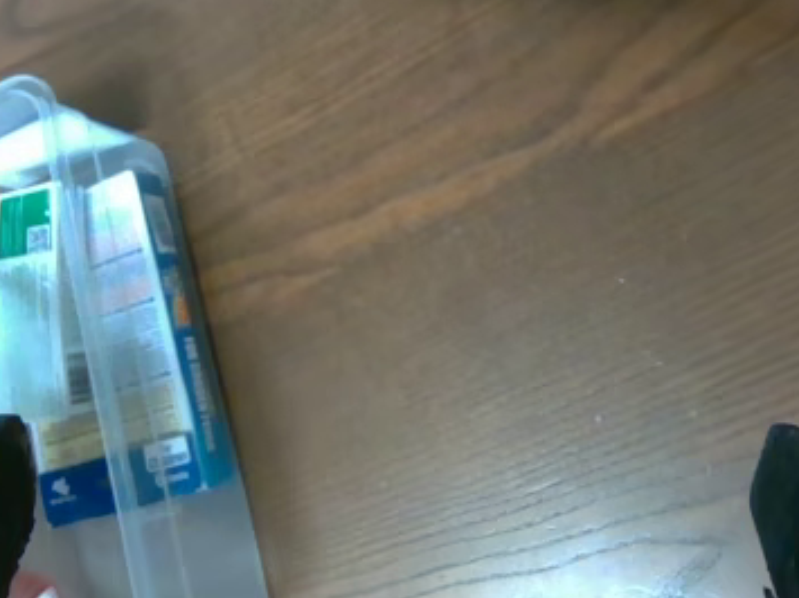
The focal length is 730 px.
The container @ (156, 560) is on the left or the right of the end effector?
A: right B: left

B

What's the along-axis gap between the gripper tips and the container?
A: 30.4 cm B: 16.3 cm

B

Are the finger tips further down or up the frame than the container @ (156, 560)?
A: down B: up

B

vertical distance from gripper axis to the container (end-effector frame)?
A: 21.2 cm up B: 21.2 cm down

B

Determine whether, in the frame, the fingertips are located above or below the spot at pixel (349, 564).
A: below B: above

B

